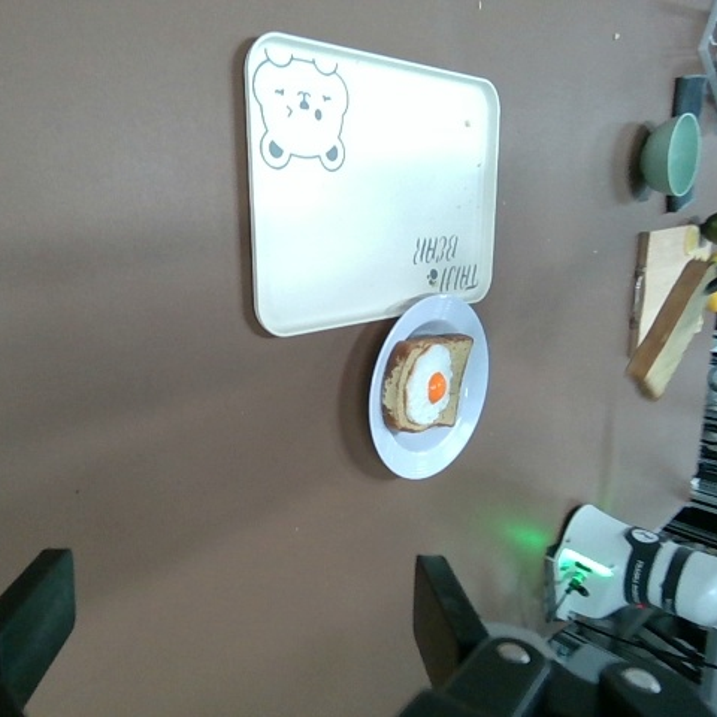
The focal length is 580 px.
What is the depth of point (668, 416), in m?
1.297
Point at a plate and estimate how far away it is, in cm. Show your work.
Pixel: (414, 456)
Opposite edges: (399, 476), (458, 298)
Size in the image = sqrt((458 - 399)**2 + (476 - 298)**2) = 188 px
Actual size ~ 21.9 cm
Depth = focal length * actual size / size in the image = 580 * 21.9 / 188 = 67.6 cm
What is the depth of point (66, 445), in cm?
45.1
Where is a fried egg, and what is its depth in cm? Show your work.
Pixel: (430, 380)
Opposite edges: (429, 348), (429, 423)
Size in the image = 423 - 348 = 75 px
Actual size ~ 8.7 cm
Depth = focal length * actual size / size in the image = 580 * 8.7 / 75 = 67.3 cm
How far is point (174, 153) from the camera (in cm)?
46.8
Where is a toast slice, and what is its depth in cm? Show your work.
Pixel: (407, 351)
Opposite edges: (413, 430), (433, 337)
Size in the image = sqrt((433 - 413)**2 + (430 - 337)**2) = 95 px
Actual size ~ 10.6 cm
Depth = focal length * actual size / size in the image = 580 * 10.6 / 95 = 64.7 cm
